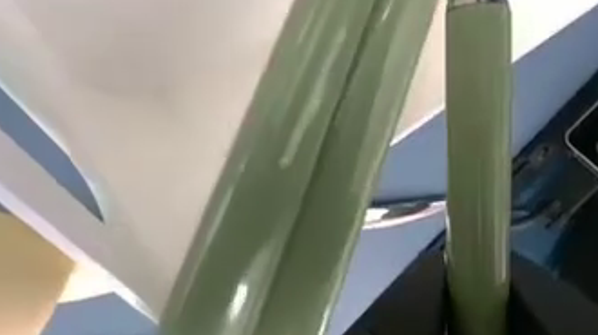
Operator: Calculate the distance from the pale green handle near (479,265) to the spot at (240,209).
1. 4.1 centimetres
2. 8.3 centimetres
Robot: 1
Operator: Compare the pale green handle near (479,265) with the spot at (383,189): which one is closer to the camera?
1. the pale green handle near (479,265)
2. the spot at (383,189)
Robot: 1
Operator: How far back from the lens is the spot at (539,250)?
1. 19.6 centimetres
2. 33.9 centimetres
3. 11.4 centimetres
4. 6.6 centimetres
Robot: 2
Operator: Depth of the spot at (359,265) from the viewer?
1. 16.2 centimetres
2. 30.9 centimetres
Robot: 2
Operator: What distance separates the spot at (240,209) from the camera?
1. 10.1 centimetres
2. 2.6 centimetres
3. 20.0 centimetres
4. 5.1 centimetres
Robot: 1
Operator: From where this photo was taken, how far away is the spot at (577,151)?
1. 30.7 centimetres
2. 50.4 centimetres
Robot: 1
